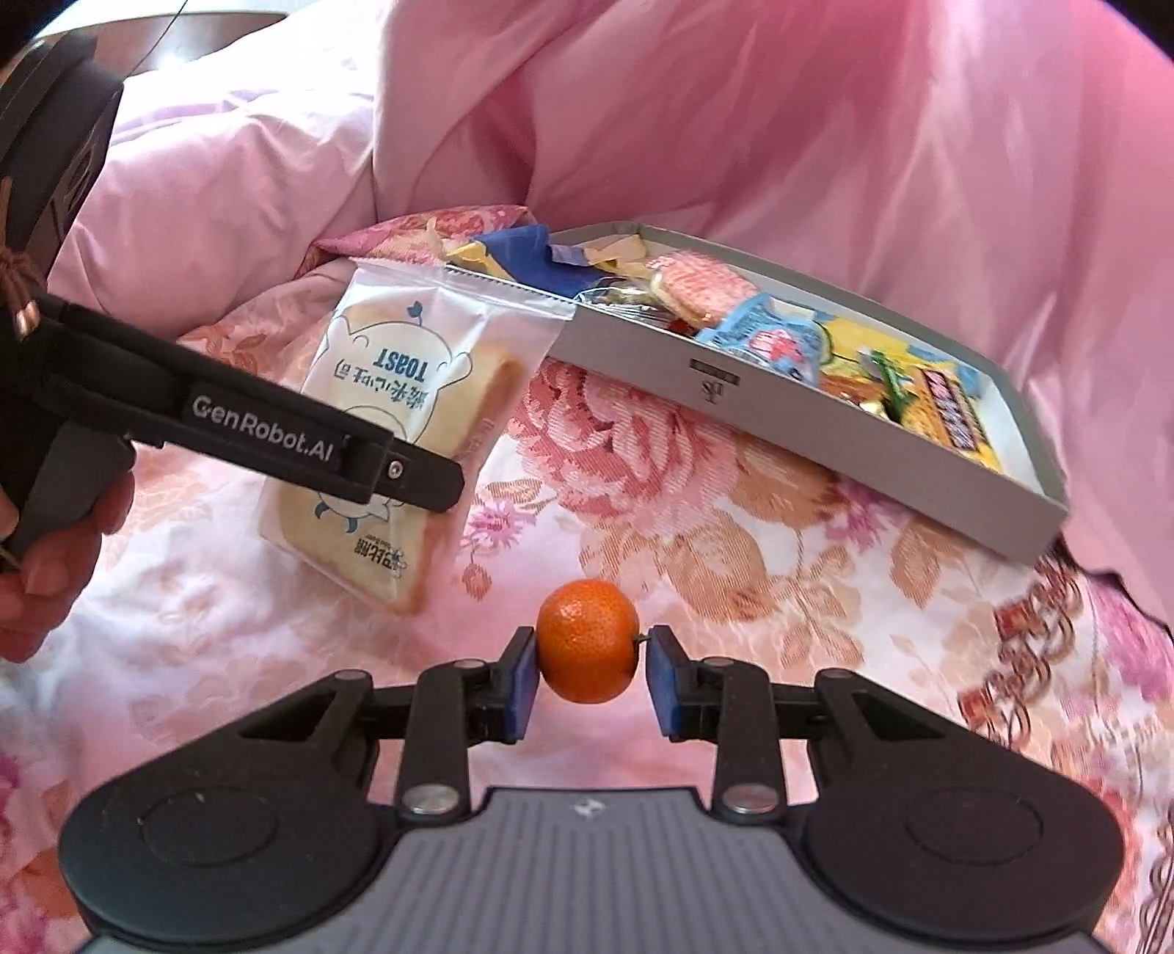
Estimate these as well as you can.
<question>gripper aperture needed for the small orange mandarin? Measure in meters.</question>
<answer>Just about 0.024 m.</answer>
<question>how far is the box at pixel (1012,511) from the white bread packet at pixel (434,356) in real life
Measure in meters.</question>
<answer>Looks like 0.243 m.</answer>
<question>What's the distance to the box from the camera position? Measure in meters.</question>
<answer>Maybe 0.186 m.</answer>
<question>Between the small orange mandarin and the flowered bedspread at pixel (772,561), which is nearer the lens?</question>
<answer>That's the small orange mandarin.</answer>
